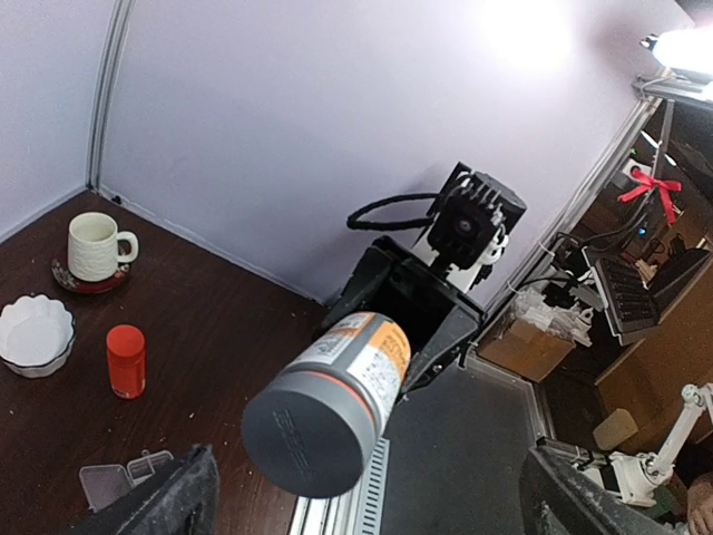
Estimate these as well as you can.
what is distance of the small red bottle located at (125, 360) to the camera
39.3 centimetres
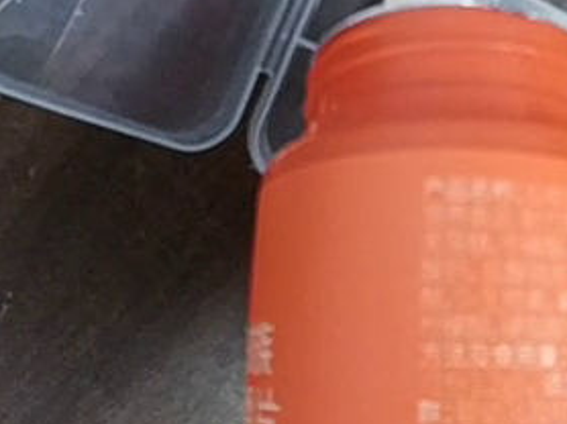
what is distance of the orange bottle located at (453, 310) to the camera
6.3 centimetres
